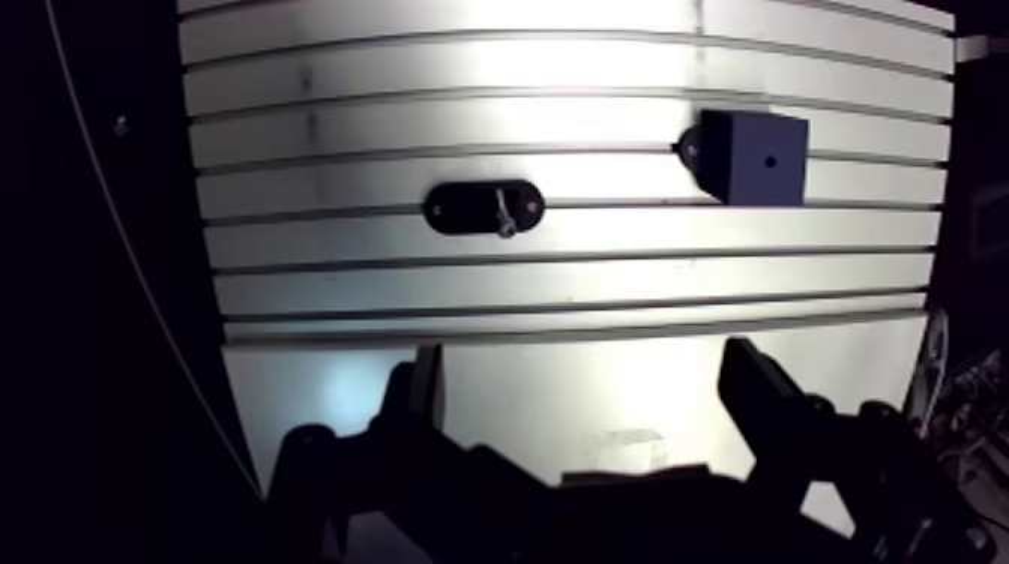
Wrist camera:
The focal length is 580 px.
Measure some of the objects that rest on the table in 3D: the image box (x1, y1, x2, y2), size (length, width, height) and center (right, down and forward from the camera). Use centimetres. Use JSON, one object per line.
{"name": "dark blue box", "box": [697, 110, 808, 207], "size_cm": [8.5, 7.4, 7.1], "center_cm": [21.0, -11.2, 46.2]}
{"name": "black oval plate", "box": [422, 180, 545, 236], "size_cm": [10.2, 4.3, 2.0], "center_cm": [-1.8, -6.4, 49.5]}

